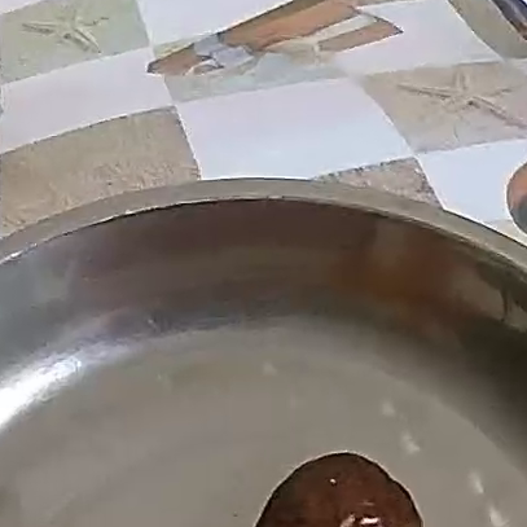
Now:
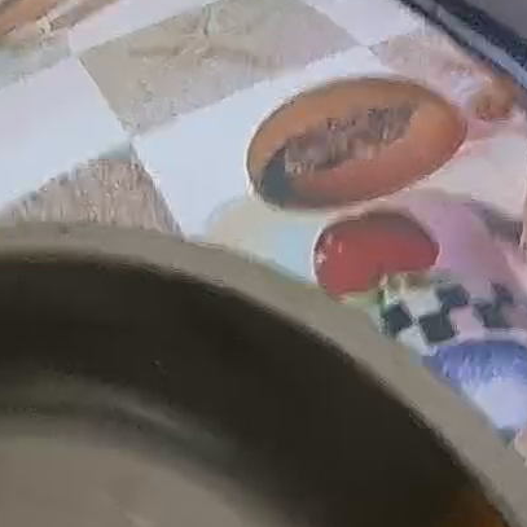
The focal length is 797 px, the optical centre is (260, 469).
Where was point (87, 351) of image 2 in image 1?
[396, 299]
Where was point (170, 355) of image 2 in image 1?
[466, 315]
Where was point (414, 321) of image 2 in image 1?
out of view
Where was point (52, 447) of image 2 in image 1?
[347, 366]
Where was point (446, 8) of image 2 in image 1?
out of view
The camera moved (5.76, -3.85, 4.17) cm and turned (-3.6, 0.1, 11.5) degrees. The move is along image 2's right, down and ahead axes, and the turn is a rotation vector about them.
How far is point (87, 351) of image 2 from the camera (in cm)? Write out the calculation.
Match in image 1: (396, 299)
Lens distortion: small
Corrected for the turn = (396, 299) rotated by (3.6, -0.1, -11.5) degrees = (355, 222)
Shift in x = 355 - 87 = 268 px
Pixels from centre = 355 - 260 = 95 px
Depth = (focal length · move right - pixels from centre · move ahead) / shift = (797 · 5.76 - 95 · 4.17) / 268 = (4590.72 - 396.15) / 268 = 4194.57 / 268 = 15.7 cm
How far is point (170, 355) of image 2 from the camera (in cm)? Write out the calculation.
Match in image 1: (466, 315)
Lens distortion: too large to triangulate
Depth by eye ≈ 14.5 cm
